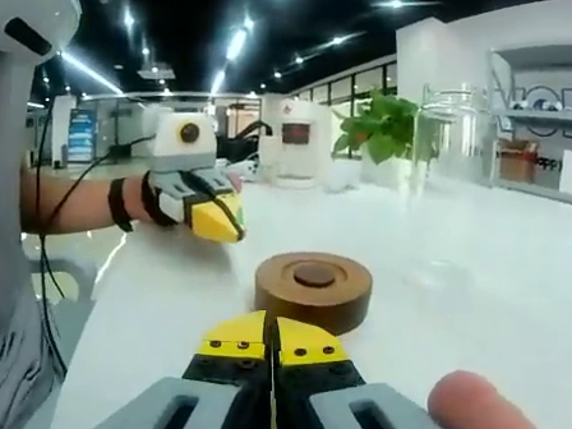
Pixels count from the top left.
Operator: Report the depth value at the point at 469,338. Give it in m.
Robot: 0.130 meters
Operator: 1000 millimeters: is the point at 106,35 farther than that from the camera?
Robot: yes
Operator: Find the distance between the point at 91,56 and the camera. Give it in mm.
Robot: 3380 millimeters
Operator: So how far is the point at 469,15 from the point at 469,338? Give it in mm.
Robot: 3569 millimeters
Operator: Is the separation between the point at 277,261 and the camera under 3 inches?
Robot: no
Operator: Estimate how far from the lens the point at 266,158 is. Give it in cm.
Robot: 71.3 centimeters
